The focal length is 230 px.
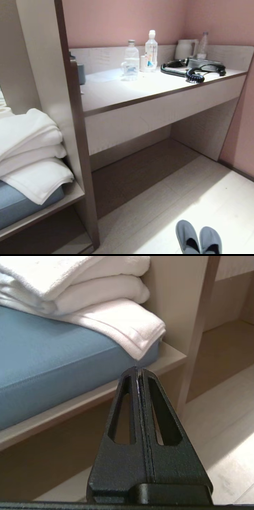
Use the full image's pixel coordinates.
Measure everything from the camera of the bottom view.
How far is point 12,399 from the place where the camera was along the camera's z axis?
36.4cm

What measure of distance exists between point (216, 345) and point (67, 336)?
1.18 metres

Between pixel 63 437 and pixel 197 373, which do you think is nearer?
pixel 63 437

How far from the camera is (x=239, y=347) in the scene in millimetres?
1399

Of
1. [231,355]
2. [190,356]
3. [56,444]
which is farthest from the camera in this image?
[231,355]

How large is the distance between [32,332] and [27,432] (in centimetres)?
19.9

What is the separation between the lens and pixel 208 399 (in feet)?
3.50

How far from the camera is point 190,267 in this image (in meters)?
0.47

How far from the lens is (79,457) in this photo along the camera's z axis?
0.74 metres

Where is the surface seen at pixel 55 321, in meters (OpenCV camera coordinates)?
(-0.152, -0.132, 0.484)

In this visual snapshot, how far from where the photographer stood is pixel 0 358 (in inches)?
15.33

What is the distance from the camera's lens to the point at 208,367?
1253mm

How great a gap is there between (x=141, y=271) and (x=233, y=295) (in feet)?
3.94

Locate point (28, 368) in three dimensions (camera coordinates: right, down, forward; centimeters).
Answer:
(-16.5, -2.4, 37.6)

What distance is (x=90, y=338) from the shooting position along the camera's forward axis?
0.45 meters

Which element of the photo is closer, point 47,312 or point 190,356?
point 47,312

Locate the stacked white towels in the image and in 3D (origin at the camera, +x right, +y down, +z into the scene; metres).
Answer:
(89, 288), at (-0.079, -0.198, 0.477)

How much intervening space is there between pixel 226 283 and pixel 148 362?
3.752ft
